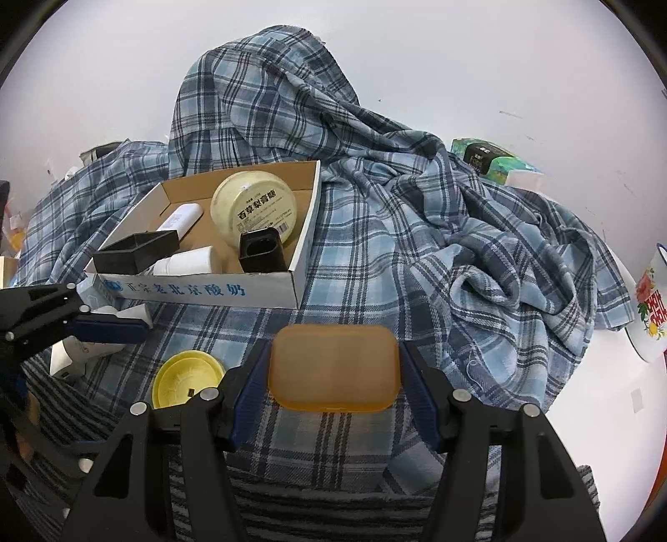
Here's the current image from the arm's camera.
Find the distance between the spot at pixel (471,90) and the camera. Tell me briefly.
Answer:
Depth: 32.1 centimetres.
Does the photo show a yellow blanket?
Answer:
Nope
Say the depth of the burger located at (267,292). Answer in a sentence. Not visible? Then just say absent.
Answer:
absent
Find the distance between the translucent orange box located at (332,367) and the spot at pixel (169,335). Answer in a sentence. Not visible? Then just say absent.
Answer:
My estimate is 14.7 centimetres.
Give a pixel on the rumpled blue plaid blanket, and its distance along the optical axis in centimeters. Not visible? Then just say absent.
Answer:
(417,234), 23.3 centimetres
